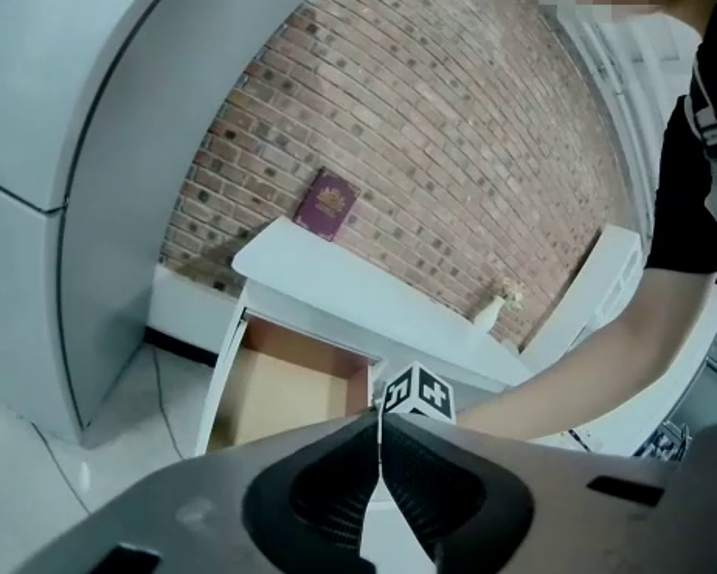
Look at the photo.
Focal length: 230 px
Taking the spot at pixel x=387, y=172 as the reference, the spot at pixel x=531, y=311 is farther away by 52 cm.
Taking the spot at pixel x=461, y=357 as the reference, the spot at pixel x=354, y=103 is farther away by 18 cm.
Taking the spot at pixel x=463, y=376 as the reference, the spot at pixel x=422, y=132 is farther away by 30 cm.
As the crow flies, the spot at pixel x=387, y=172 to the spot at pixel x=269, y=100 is 49 cm.
